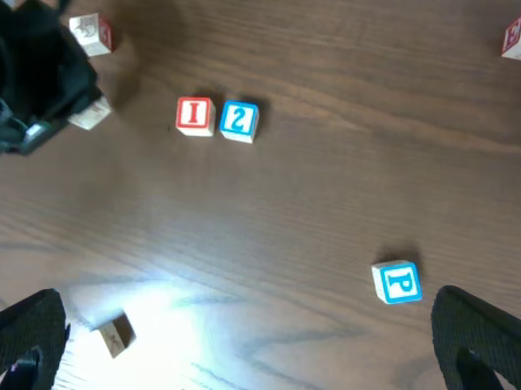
For the fingertips to be even with the red-and-white block at [195, 110], the arm must advance eleven inches.
The side offset from the fingertips to the red-and-white block at [195, 110] works out to two inches left.
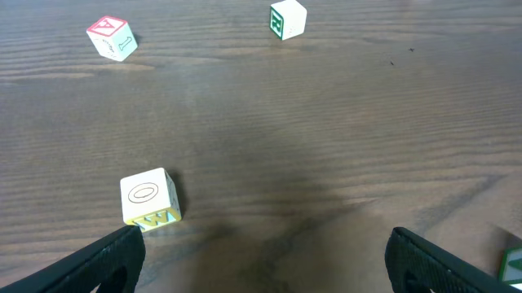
For the fingertips to be even with the red-and-white block, the arm must advance eight inches.
The side offset from the fingertips to the red-and-white block works out to six inches left.
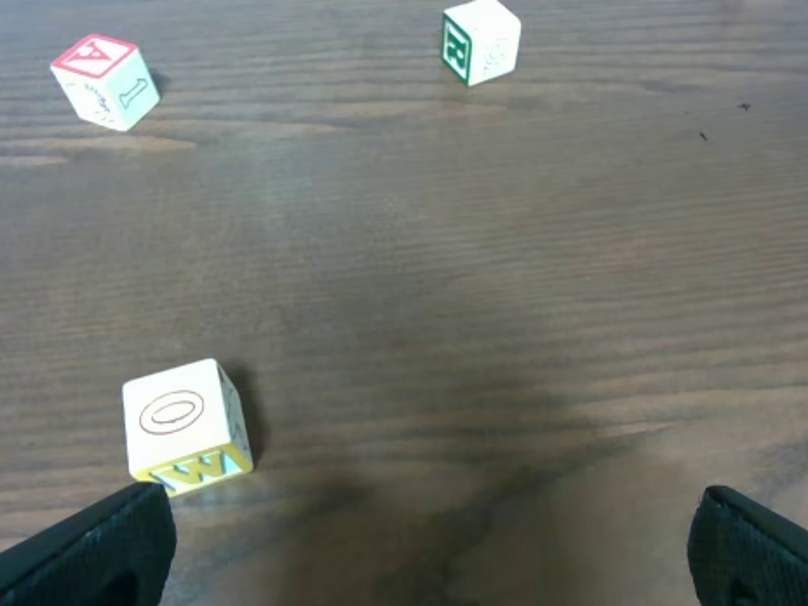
For the fingertips to be even with the red-and-white block, the arm must advance eight inches.
The side offset from the fingertips to the red-and-white block works out to six inches left.
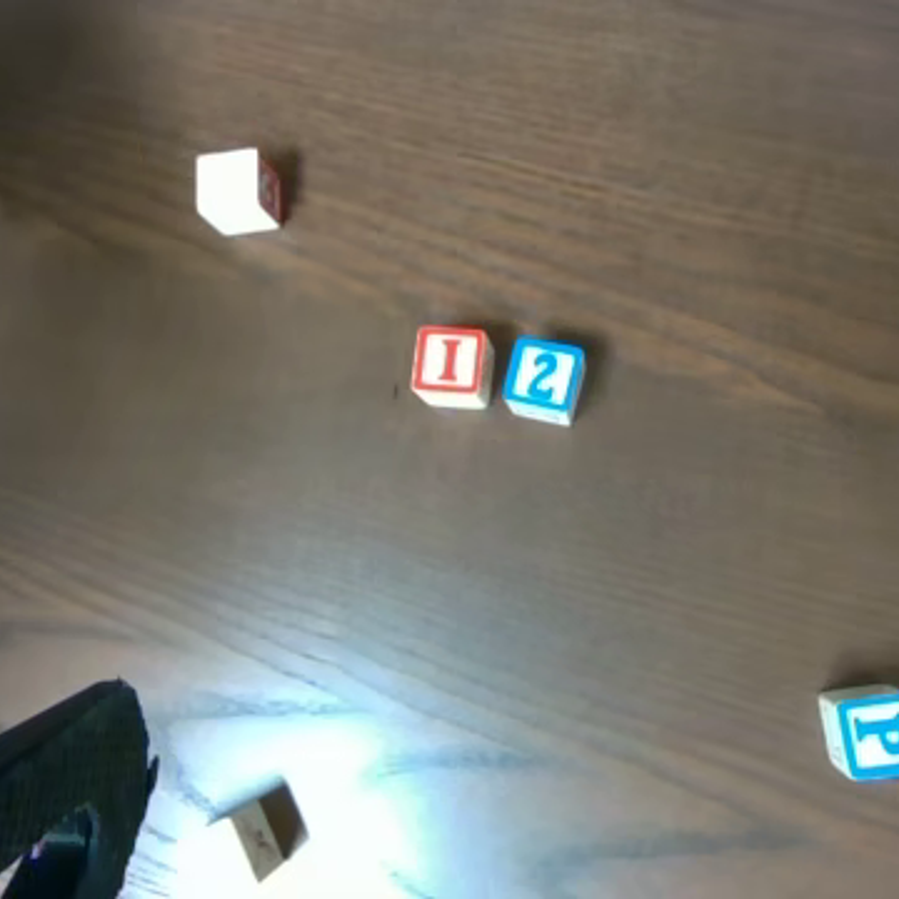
For the fingertips to be even with the red-and-white block at [450, 383], the arm must advance ten inches.
